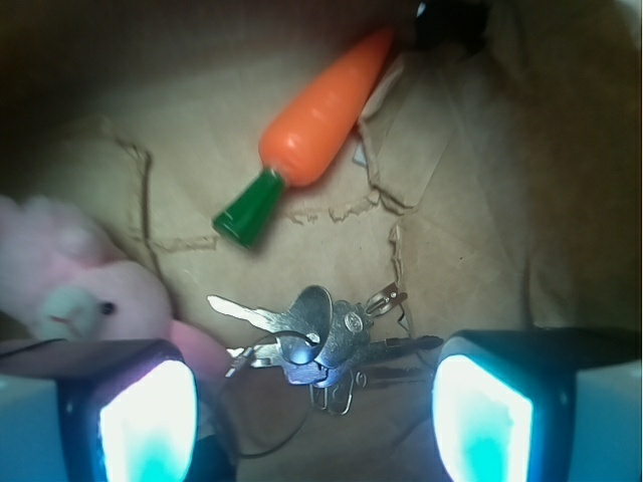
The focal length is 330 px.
Along the viewing direction, how far away is the spot at pixel (358,320), in cm? Reply in plain English. -> Somewhere near 14.5 cm.
Tell me how far into the scene the silver keys at pixel (322,340) sits, measured from the camera. [cm] Reply in plain English. -> Maybe 13.9 cm.
Say which is more distant from the camera: the pink plush bunny at pixel (81,286) or the orange toy carrot at pixel (322,114). Reply in plain English. -> The orange toy carrot is further away.
